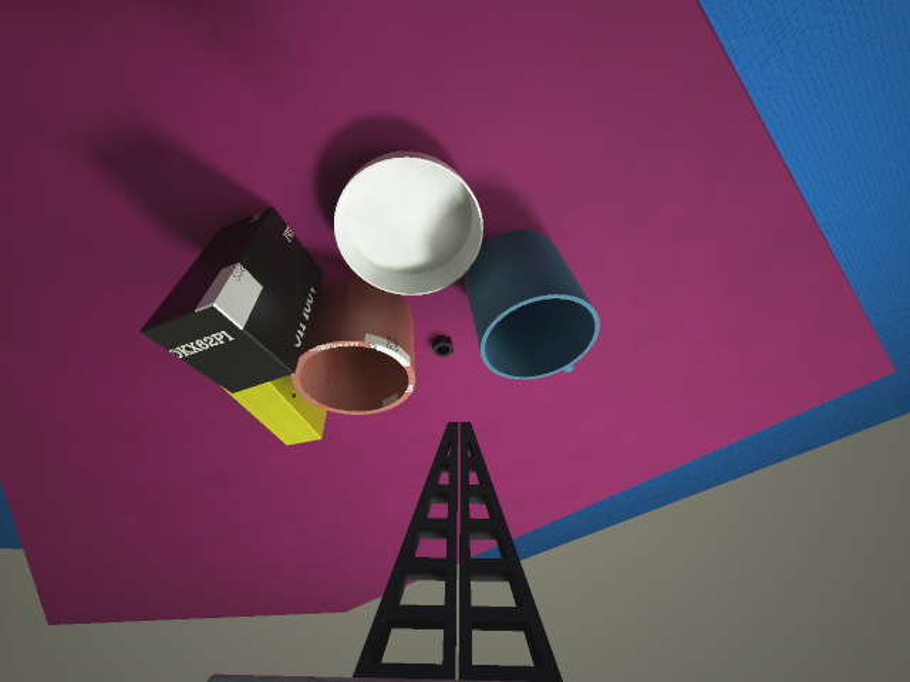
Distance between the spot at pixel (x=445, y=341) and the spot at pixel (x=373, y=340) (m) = 0.103
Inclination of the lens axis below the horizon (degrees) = 44
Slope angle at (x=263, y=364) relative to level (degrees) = 0
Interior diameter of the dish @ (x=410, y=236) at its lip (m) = 0.092
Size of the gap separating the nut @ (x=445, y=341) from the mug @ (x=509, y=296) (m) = 0.046
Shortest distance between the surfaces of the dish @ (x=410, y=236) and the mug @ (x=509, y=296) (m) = 0.009
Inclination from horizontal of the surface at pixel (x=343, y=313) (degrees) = 90
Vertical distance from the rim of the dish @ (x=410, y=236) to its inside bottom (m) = 0.021
